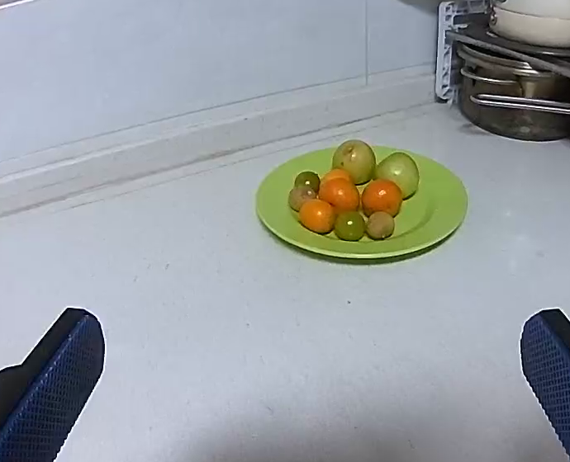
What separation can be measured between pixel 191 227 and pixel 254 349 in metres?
0.190

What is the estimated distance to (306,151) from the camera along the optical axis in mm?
667

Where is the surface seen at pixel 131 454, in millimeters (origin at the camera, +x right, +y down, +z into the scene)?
(-103, 153, 309)

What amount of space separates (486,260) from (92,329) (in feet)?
1.348

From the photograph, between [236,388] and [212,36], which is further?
[212,36]

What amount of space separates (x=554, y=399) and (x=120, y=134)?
0.600 metres

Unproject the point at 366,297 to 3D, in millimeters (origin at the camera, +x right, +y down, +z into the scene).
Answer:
(69, 57, 427)

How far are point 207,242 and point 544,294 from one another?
0.326 metres

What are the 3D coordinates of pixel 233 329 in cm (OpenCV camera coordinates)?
(-4.2, 8.0, 40.7)

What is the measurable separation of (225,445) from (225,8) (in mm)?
496

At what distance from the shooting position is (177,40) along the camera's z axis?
57.9cm

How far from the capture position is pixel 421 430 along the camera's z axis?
0.313m

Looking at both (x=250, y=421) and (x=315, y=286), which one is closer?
(x=250, y=421)

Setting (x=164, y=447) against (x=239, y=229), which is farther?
(x=239, y=229)

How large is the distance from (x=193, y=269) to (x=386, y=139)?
0.342 metres

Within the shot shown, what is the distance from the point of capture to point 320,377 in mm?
360

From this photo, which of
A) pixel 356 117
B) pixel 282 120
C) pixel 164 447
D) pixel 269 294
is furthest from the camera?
pixel 356 117

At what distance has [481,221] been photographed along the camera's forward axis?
50.2 centimetres

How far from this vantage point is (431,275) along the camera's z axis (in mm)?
440

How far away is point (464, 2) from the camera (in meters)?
0.682

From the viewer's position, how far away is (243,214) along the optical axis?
1.805 feet

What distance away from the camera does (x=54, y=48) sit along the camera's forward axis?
1.701ft

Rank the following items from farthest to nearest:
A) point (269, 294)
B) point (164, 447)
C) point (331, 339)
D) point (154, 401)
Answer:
1. point (269, 294)
2. point (331, 339)
3. point (154, 401)
4. point (164, 447)
